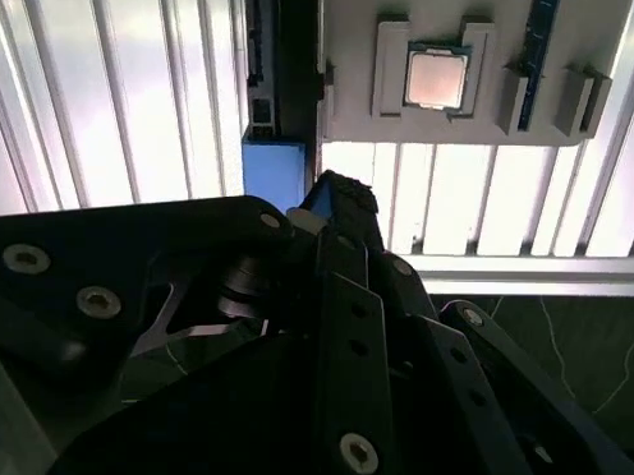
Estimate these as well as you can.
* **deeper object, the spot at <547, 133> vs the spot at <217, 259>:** the spot at <547, 133>
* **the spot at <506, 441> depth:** 7.7 centimeters
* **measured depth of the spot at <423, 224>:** 36.6 centimeters
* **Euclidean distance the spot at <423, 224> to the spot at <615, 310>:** 124.0 centimeters
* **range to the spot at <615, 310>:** 135.5 centimeters
